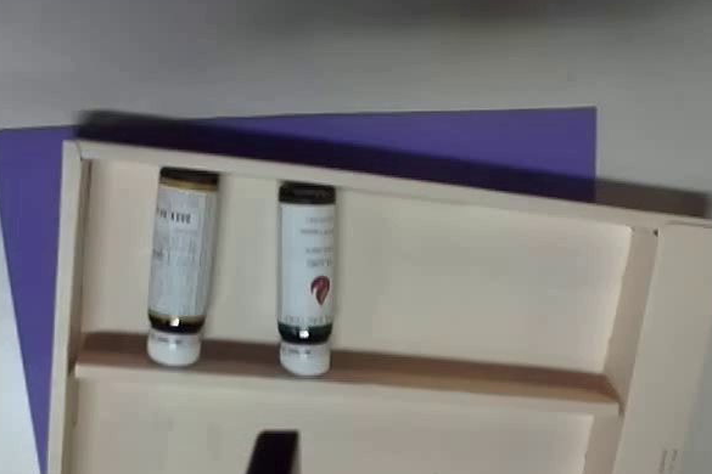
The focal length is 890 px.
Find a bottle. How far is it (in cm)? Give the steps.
Pixel: (185, 188)
Edges: (173, 365), (190, 170)
Size in the image = √((190 − 173)² + (365 − 170)²) = 196 px
Real size ≈ 8.5 cm
Distance from the camera = focal length × real size / size in the image = 890 × 8.5 / 196 = 38.6 cm
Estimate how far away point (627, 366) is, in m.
0.432
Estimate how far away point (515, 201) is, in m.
0.393
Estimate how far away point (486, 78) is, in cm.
40.1
